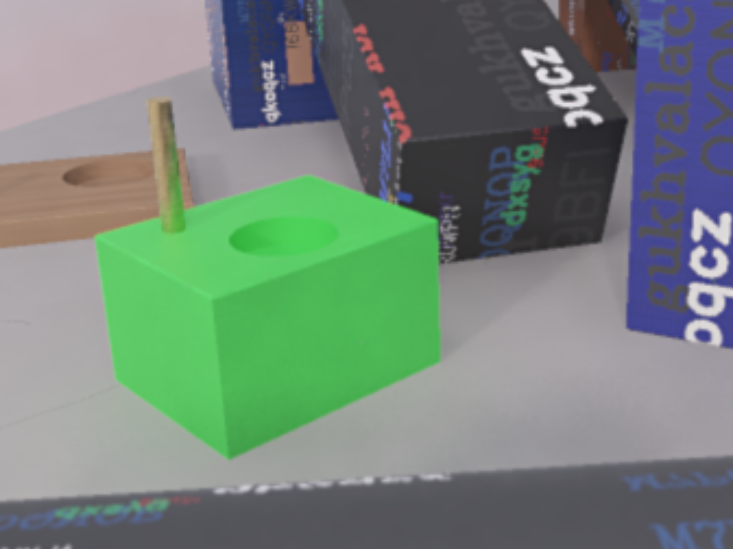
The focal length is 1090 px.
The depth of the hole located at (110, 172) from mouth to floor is 7mm.
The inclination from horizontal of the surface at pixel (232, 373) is 89 deg.
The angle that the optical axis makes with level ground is 23 deg.
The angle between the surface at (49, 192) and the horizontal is 0 deg.
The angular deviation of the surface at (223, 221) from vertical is 89 deg.
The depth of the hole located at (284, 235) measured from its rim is 7mm.
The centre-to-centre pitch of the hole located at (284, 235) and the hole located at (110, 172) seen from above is 163mm.
